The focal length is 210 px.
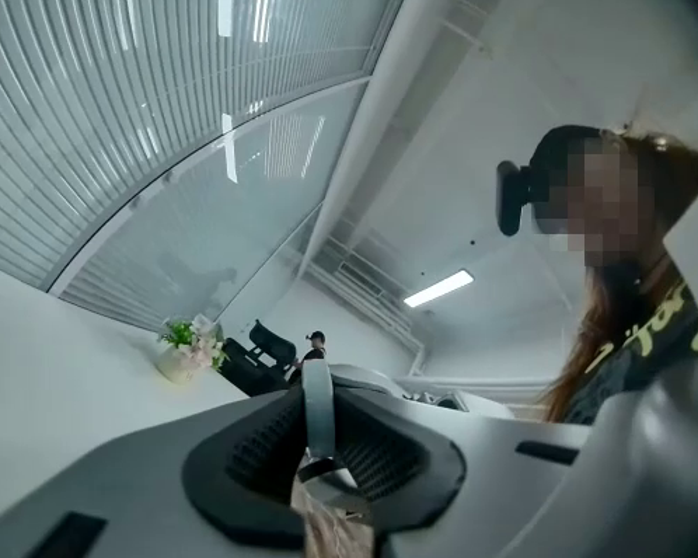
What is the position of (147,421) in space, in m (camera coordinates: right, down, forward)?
(-0.307, 0.230, 0.203)

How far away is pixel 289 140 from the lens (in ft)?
2.48

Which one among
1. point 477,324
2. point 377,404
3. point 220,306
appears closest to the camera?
point 377,404

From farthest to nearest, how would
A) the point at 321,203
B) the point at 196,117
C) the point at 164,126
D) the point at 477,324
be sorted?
the point at 477,324, the point at 321,203, the point at 196,117, the point at 164,126

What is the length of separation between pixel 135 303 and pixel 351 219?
3.09m

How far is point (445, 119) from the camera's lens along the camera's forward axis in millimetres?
1655

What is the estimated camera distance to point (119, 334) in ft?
1.13

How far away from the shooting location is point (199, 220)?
563 mm

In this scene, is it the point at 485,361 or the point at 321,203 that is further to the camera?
the point at 485,361

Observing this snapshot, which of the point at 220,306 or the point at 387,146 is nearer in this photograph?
the point at 220,306

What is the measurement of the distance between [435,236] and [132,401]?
303.2 cm

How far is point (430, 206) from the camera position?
246.2cm

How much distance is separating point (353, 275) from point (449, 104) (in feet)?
9.03

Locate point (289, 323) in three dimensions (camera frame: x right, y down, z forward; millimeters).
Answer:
(-976, 741, 3364)

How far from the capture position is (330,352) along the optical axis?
346.0 centimetres

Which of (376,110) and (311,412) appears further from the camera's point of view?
(376,110)

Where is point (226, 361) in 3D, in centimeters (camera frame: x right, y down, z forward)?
(-68.3, 47.3, 102.6)

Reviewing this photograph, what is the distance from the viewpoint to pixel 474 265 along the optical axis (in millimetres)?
2717

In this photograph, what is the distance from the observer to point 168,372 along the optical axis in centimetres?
39.0

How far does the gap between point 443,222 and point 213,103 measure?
2.64m

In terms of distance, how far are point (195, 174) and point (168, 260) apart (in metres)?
0.29

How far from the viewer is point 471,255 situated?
104.18 inches

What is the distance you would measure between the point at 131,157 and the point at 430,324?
14.444 ft
